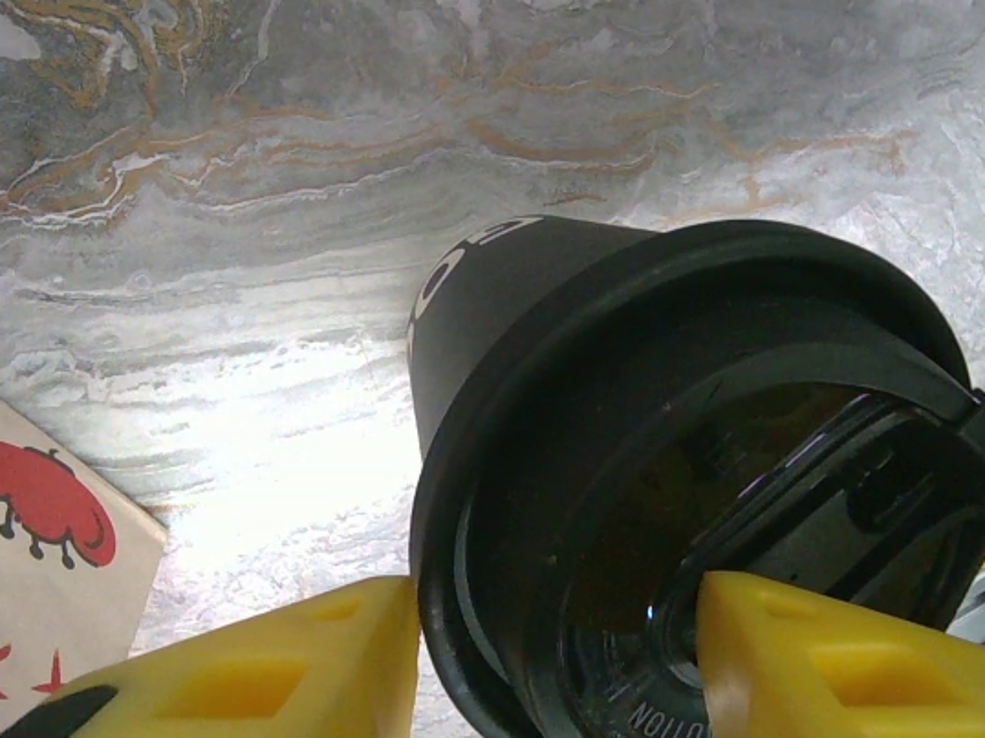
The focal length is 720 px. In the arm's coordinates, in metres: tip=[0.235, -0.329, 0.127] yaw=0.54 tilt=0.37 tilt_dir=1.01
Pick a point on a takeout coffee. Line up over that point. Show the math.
Takeout coffee: at (683, 453)
Going straight down, the gripper lands at: (555, 613)
Offset right in the image ≈ 0.014 m
Offset up in the image ≈ 0.024 m
Image right, in the arm's axes = (cos(yaw), sin(yaw)) = (cos(0.54), sin(0.54)) = (0.858, 0.514)
Image up, in the arm's axes = (-sin(yaw), cos(yaw)) = (-0.514, 0.858)
Move = offset right · image right + offset up · image up = 0.014 · (0.858, 0.514) + 0.024 · (-0.514, 0.858) = (0.000, 0.028) m
New position = tip + move = (0.235, -0.329) + (0.000, 0.028) = (0.235, -0.301) m
Length of the move = √(0.000² + 0.028²) = 0.028 m
Lined up to begin with (within 0.02 m)? 0.028 ≥ 0.02, so no
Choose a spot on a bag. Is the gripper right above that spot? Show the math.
Bag: at (24, 526)
Going straight down, the gripper lands at: (555, 613)
Offset right in the image ≈ -0.084 m
Offset up in the image ≈ -0.012 m (measured in the arm's xy plane; from this camera angle, the point appears above the landing spot)
Image right, in the arm's axes = (cos(yaw), sin(yaw)) = (cos(0.54), sin(0.54)) = (0.858, 0.514)
Image up, in the arm's axes = (-sin(yaw), cos(yaw)) = (-0.514, 0.858)
Move = offset right · image right + offset up · image up = -0.084 · (0.858, 0.514) + (-0.012) · (-0.514, 0.858) = (-0.066, -0.053) m
New position = tip + move = (0.235, -0.329) + (-0.066, -0.053) = (0.169, -0.382) m
Length of the move = √((-0.066)² + (-0.053)²) = 0.085 m
Lined up (within 0.02 m)? 0.085 ≥ 0.02, so no
